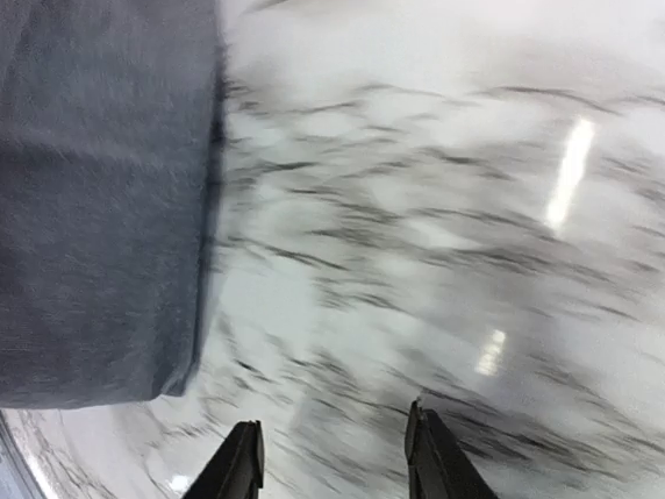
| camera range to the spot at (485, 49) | 10 cm |
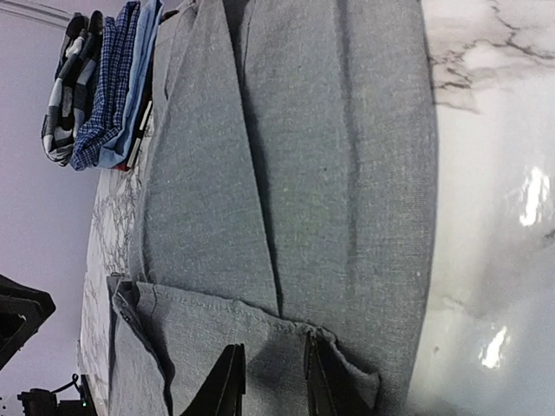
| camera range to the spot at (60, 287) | 53 cm |
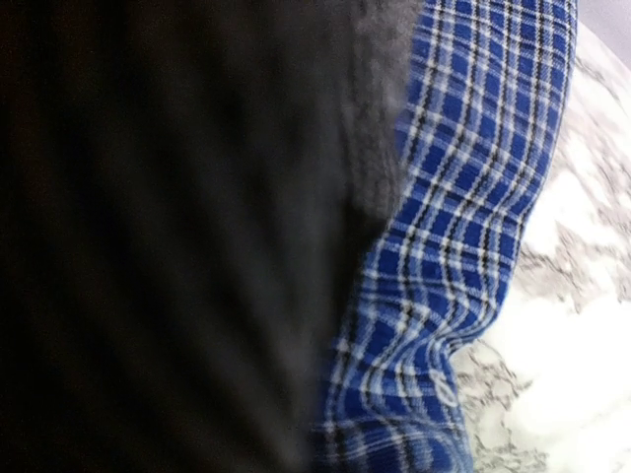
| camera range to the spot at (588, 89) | 16 cm |
